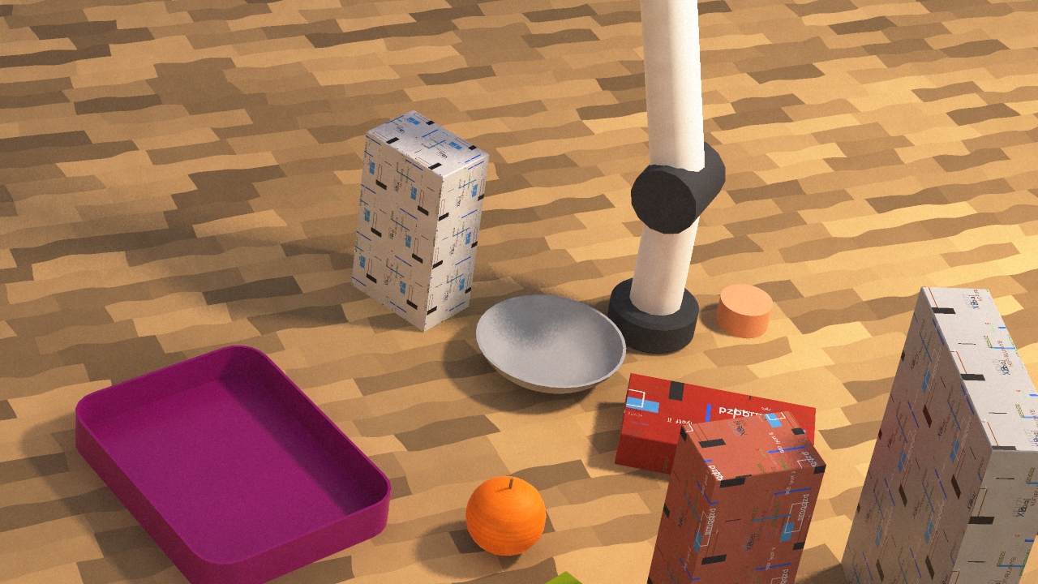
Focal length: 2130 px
Euclidean distance the cap at x=744, y=311 to the tray at x=231, y=467	53 cm
the bowl at x=551, y=343 camera depth	201 cm
the tray at x=231, y=467 z distance from camera	181 cm
front-most of the spot at pixel x=897, y=414, the box at x=418, y=219	the spot at pixel x=897, y=414
the cap at x=744, y=311 depth (from camera)	205 cm
the spot at pixel x=552, y=135 depth estimate	232 cm
measured depth of the spot at pixel x=45, y=242	205 cm
